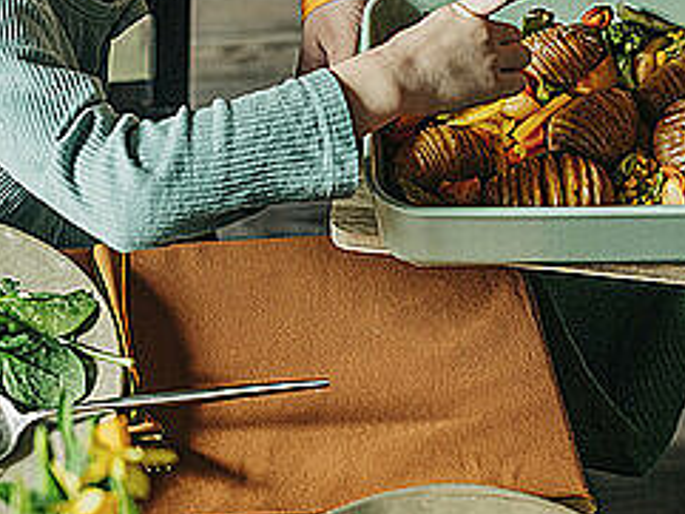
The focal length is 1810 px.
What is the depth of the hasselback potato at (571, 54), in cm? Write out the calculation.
Opposite edges: (529, 53), (607, 53)
Actual size ≈ 5.4 cm
Apparent size = 607 - 529 = 78 px
Distance = focal length × actual size / apparent size = 1810 × 5.4 / 78 = 125.3 cm
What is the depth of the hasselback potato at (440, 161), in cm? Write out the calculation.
Opposite edges: (394, 167), (496, 141)
Actual size ≈ 6.8 cm
Apparent size = √((496 - 394)² + (167 - 141)²) = 105 px
Distance = focal length × actual size / apparent size = 1810 × 6.8 / 105 = 117.2 cm
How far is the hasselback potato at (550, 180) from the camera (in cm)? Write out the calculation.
Opposite edges: (484, 186), (614, 186)
Actual size ≈ 8.3 cm
Apparent size = 614 - 484 = 130 px
Distance = focal length × actual size / apparent size = 1810 × 8.3 / 130 = 115.6 cm
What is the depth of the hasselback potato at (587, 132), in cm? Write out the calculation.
Opposite edges: (546, 127), (640, 127)
Actual size ≈ 6.3 cm
Apparent size = 640 - 546 = 94 px
Distance = focal length × actual size / apparent size = 1810 × 6.3 / 94 = 121.3 cm
